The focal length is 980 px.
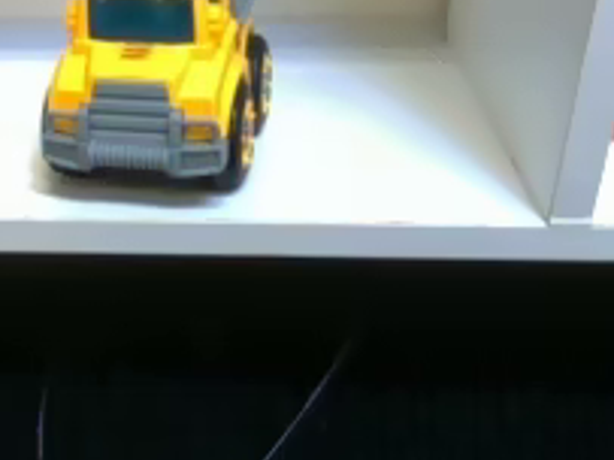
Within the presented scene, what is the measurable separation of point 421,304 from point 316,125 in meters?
0.107

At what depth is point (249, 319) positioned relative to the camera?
41.5cm

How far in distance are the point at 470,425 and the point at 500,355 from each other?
0.048 meters

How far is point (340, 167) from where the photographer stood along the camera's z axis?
33.6cm

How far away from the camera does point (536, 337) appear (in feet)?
1.370

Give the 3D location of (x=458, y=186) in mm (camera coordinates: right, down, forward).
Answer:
(47, -13, 328)

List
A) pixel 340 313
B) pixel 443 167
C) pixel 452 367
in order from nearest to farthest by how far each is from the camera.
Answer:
pixel 443 167
pixel 452 367
pixel 340 313

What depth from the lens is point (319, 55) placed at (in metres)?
0.432

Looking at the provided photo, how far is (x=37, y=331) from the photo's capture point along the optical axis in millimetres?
397

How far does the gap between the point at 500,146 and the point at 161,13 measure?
127 mm

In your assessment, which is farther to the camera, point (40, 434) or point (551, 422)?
point (551, 422)

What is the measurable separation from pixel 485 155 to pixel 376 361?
3.78 inches

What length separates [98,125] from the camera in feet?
0.947

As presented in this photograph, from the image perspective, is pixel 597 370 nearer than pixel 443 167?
No

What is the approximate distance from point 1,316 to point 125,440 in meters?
0.098

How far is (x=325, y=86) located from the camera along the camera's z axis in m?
0.400

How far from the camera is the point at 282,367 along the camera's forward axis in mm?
389

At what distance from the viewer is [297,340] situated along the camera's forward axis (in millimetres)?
404

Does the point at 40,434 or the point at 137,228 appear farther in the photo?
the point at 40,434

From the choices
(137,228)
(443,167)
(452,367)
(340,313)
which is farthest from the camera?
(340,313)

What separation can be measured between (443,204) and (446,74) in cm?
11.5

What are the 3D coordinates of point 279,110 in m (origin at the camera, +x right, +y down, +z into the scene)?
(-0.012, -0.044, 0.376)

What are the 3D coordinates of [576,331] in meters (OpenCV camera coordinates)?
(0.108, 0.043, 0.424)
